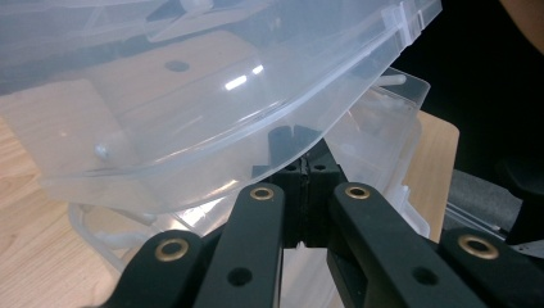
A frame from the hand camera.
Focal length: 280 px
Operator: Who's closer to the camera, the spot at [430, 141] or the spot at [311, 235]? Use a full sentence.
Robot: Measured from the camera, the closer of the spot at [430, 141] and the spot at [311, 235] is the spot at [311, 235].
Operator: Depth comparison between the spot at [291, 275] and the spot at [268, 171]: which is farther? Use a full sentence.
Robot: Comparing how far the spot at [291, 275] and the spot at [268, 171] are from the camera, the farther is the spot at [291, 275].
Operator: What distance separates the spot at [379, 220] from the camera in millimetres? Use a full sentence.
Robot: The spot at [379, 220] sits 65 millimeters from the camera.
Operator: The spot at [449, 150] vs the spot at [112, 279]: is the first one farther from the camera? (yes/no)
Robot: Yes.
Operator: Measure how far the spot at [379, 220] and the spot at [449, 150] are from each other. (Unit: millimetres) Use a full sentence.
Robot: distance from the spot at [379, 220] to the spot at [449, 150] is roughly 502 millimeters
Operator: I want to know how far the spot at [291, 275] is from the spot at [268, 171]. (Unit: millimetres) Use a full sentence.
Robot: Going straight from the spot at [291, 275] to the spot at [268, 171] covers 214 millimeters.
